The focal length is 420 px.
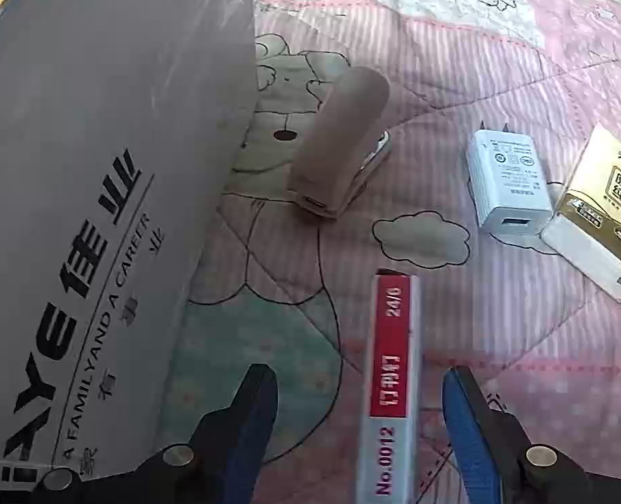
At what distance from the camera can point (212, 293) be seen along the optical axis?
6.24 inches

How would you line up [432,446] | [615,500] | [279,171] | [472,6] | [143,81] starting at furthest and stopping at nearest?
[472,6]
[279,171]
[432,446]
[143,81]
[615,500]

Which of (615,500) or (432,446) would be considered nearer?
(615,500)

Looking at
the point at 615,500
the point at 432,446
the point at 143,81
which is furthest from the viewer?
the point at 432,446

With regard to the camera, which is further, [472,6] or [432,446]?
[472,6]

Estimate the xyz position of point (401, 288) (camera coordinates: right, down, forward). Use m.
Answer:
(0.029, 0.012, 0.134)

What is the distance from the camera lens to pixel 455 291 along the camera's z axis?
15.8cm

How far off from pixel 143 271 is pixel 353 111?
96 millimetres

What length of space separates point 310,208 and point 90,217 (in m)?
0.10

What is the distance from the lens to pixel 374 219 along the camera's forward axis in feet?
0.57

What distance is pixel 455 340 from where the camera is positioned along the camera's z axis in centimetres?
14.9

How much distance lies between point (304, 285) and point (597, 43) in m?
0.31

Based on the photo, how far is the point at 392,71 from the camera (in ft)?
0.71

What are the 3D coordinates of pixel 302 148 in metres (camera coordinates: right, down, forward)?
(-0.004, -0.039, 0.158)

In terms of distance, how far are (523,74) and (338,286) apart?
18.6 cm

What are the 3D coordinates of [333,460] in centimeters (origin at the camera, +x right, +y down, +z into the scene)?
(0.6, 7.0, 13.0)

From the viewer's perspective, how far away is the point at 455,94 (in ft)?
0.69

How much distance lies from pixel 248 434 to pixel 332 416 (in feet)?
0.18

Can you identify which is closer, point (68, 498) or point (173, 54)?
point (68, 498)

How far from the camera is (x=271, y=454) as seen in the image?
0.433ft

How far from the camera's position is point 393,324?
128mm

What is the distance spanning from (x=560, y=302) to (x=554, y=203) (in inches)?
2.03

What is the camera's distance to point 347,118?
154 millimetres
